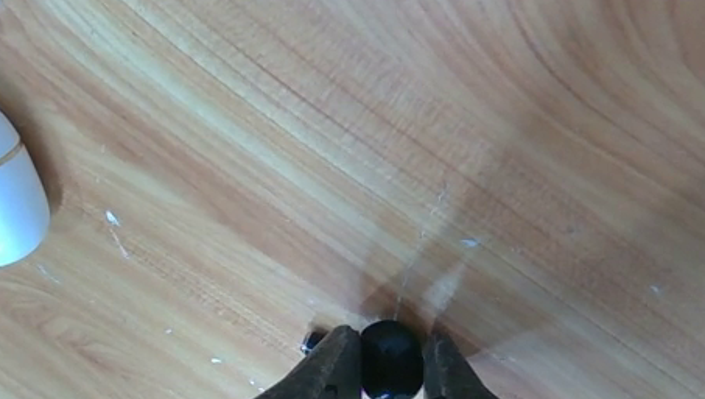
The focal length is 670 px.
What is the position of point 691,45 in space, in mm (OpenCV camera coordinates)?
(49, -22, 93)

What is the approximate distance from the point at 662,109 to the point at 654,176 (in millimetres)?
12

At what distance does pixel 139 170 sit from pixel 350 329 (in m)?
0.058

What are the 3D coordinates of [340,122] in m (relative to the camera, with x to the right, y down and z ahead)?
(-0.002, -0.014, 0.125)

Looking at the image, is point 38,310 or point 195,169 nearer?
point 195,169

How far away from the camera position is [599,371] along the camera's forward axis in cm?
13.3

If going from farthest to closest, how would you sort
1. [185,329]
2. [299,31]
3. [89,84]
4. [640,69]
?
1. [185,329]
2. [89,84]
3. [299,31]
4. [640,69]

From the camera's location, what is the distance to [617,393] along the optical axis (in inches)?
5.27

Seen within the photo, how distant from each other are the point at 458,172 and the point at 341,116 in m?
0.024

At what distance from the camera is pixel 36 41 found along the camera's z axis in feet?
0.473

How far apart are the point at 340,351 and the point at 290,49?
5.5 cm

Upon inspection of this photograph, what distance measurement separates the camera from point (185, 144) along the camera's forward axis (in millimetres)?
143

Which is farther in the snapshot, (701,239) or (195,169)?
(195,169)

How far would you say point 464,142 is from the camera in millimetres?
117

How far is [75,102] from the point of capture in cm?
15.0

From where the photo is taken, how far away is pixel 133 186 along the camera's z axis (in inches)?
6.20

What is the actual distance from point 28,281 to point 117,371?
37 millimetres

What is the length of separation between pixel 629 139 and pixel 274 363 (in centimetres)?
11.0

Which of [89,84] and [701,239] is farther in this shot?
[89,84]

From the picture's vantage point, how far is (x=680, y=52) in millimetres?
94

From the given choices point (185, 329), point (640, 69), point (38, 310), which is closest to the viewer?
point (640, 69)

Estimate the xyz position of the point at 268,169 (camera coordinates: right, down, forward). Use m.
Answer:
(-0.017, -0.006, 0.138)

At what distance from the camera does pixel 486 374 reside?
0.146m
